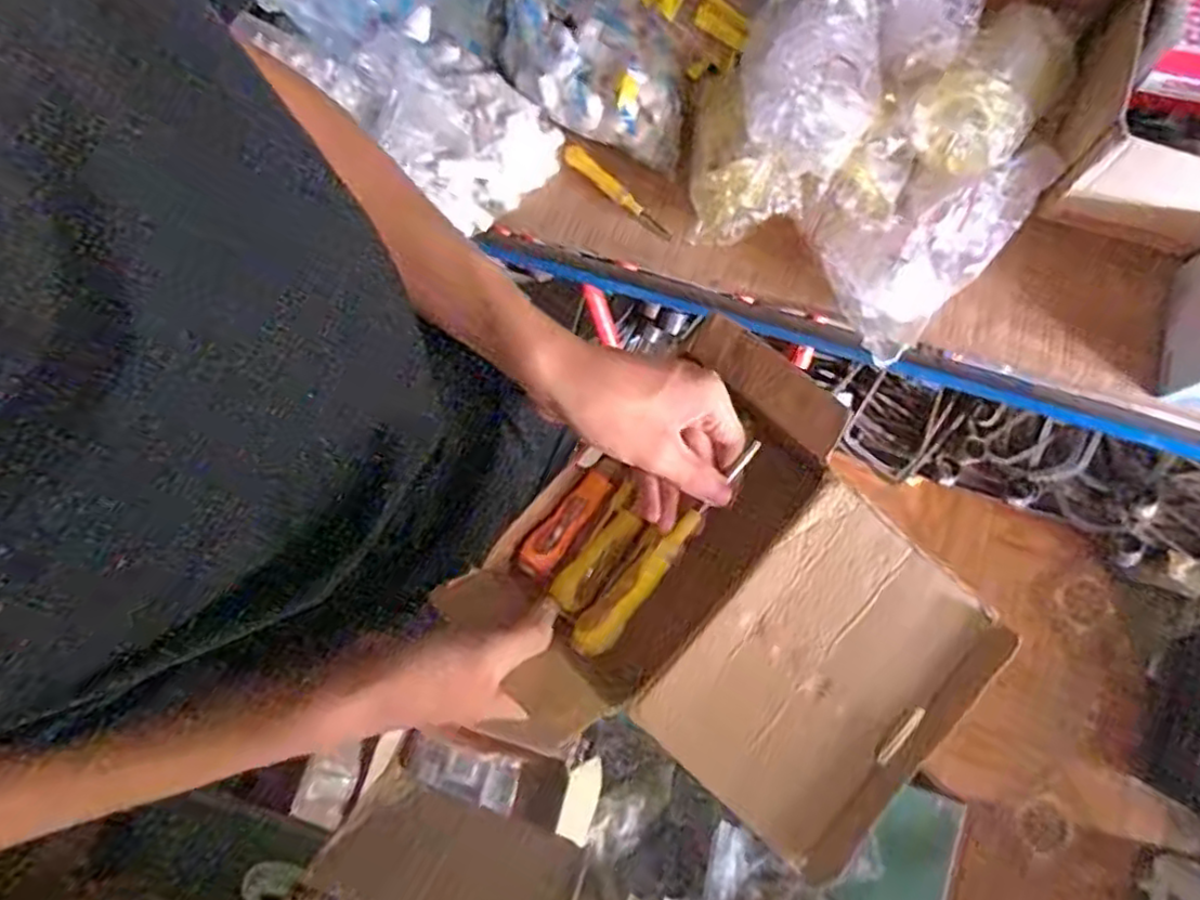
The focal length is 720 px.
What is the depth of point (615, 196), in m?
0.751
